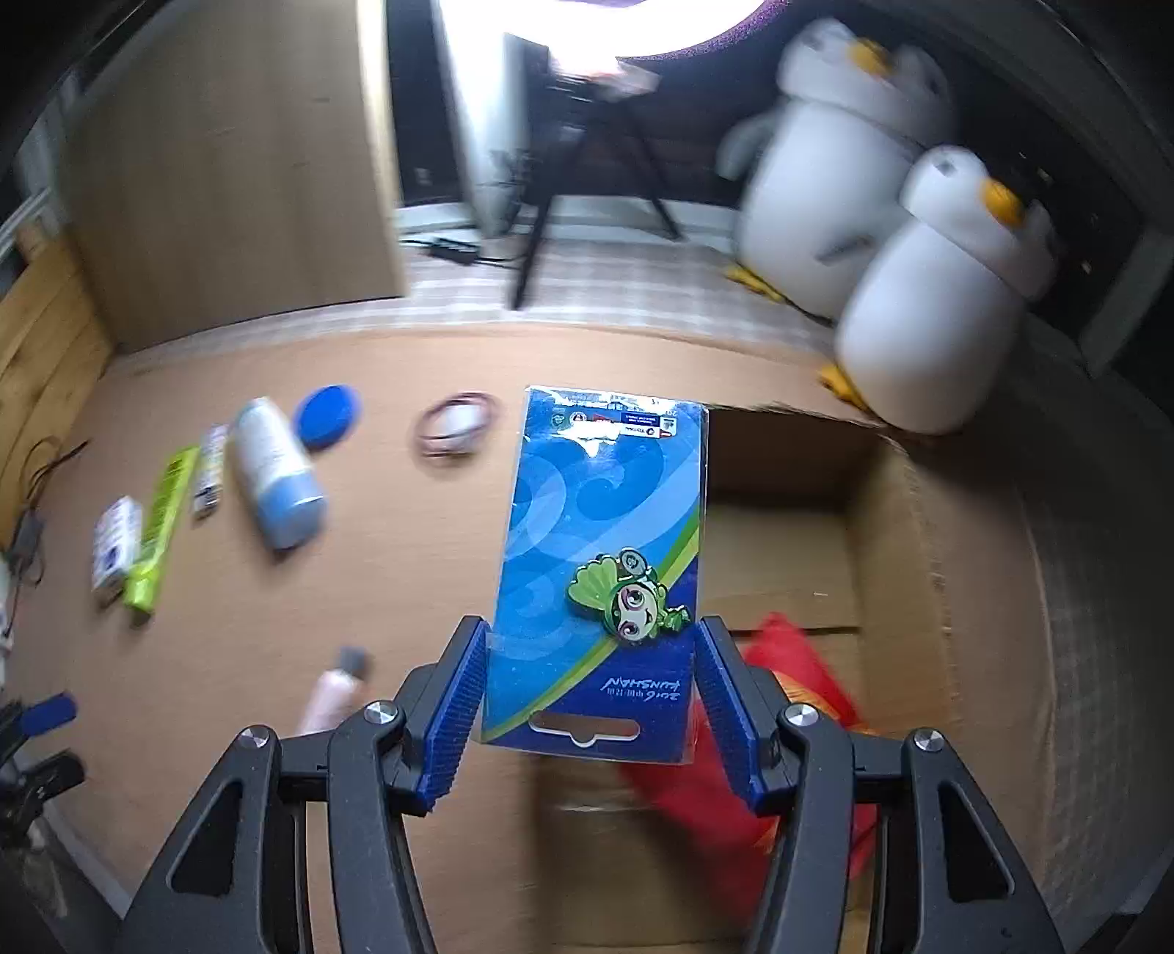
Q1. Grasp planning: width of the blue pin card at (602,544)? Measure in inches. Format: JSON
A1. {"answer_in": 2.1}

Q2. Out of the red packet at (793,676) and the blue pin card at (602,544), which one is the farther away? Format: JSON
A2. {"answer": "red packet"}

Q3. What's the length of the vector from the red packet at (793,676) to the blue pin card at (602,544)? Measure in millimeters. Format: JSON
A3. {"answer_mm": 109}

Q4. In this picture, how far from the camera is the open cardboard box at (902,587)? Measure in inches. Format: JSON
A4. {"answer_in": 7.1}

